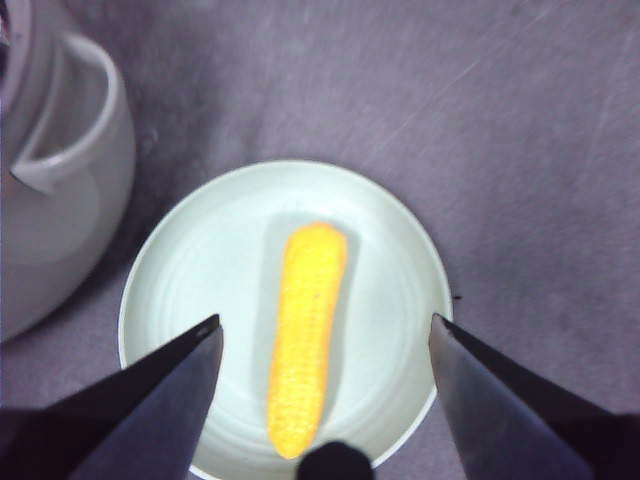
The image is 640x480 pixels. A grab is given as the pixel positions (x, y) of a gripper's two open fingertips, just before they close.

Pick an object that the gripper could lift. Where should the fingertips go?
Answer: [[262, 330], [348, 341]]

